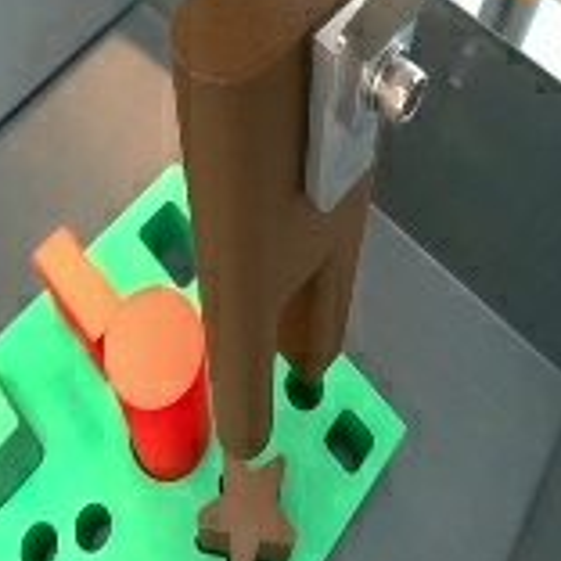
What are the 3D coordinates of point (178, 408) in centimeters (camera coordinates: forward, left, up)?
(27.4, 5.0, -4.6)

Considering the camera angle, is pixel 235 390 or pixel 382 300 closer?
pixel 235 390

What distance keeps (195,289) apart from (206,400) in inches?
3.80

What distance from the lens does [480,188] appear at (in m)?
0.435

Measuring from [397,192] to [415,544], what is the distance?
0.691 ft

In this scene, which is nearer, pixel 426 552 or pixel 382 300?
pixel 426 552

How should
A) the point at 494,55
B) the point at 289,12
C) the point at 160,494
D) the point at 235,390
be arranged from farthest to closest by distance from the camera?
the point at 494,55, the point at 160,494, the point at 235,390, the point at 289,12

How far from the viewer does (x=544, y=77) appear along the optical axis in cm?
37.6

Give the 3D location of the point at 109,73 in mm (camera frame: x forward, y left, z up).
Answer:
(528, 165, 150)

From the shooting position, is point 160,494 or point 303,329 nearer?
point 303,329

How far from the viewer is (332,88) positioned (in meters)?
0.118

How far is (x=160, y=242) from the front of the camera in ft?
1.460

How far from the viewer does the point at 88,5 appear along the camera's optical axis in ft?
1.758

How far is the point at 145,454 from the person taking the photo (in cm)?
32.3

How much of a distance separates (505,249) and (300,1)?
368mm

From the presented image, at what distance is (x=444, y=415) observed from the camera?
435 mm

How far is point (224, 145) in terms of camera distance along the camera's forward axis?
120 millimetres

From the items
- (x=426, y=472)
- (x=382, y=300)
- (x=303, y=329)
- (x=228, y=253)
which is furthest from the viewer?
(x=382, y=300)

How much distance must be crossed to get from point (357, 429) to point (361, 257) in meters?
0.130

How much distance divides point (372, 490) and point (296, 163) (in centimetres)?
31.0

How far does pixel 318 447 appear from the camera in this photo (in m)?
0.368

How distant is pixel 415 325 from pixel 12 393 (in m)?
0.301

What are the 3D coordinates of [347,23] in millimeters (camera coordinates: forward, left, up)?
(116, -14, 41)
